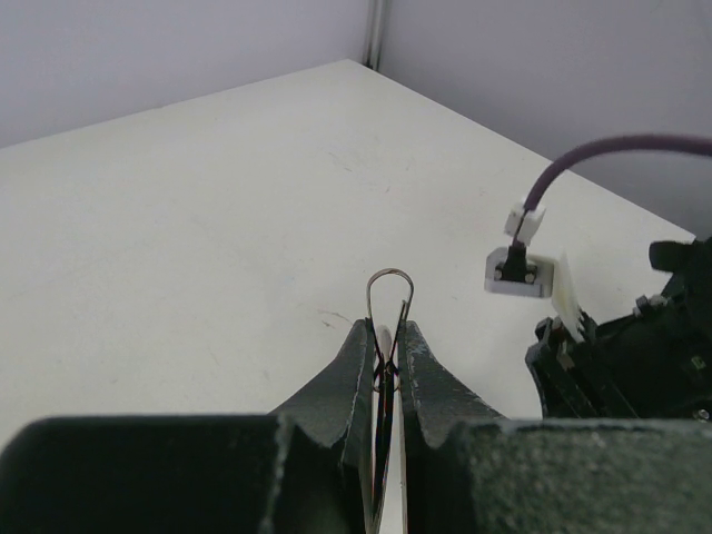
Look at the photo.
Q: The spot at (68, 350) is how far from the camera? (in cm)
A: 42.8 cm
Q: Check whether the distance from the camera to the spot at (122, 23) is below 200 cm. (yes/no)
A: Yes
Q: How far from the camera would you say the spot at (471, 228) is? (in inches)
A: 23.8 in
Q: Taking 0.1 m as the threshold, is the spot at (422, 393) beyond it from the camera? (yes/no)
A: No
